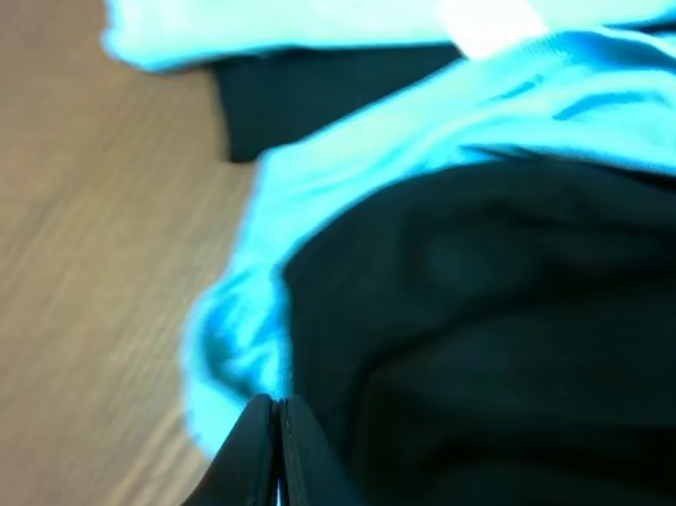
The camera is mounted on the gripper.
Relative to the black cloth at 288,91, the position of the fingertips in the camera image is lower.
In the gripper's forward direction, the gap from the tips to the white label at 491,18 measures 14.4 cm.
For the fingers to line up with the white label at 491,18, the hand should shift 8.6 cm right.
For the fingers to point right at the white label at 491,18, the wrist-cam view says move up.
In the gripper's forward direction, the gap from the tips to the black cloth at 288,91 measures 15.4 cm.
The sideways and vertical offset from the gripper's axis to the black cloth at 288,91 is 0.5 cm right and 4.4 cm up.
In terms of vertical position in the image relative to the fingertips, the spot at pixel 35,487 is further down.
